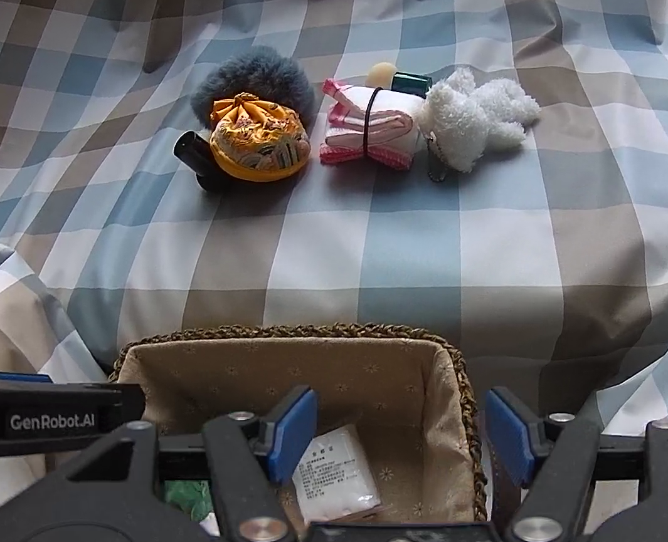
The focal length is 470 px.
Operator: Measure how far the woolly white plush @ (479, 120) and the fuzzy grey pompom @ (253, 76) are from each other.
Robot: approx. 18.4 centimetres
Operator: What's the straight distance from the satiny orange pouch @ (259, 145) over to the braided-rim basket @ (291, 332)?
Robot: approx. 13.8 centimetres
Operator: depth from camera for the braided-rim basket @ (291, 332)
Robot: approx. 28.1 centimetres
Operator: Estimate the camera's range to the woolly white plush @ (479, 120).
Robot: approx. 30.9 centimetres
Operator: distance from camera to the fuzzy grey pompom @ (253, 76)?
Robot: approx. 36.0 centimetres
